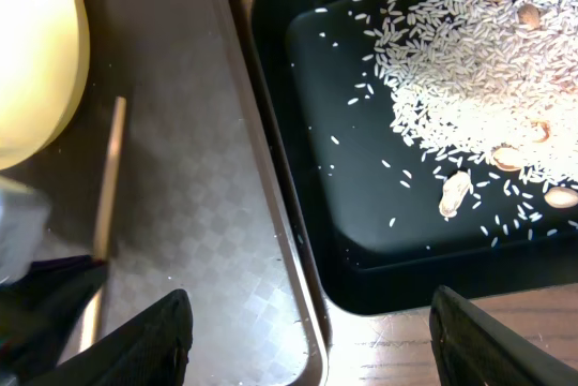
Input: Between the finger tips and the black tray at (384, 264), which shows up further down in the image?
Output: The finger tips.
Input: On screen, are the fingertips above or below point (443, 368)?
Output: Above.
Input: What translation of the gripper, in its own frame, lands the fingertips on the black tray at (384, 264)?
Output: 2.0 inches to the right / 2.6 inches down / 4.5 inches forward.
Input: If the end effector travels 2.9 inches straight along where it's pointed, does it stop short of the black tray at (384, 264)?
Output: Yes.
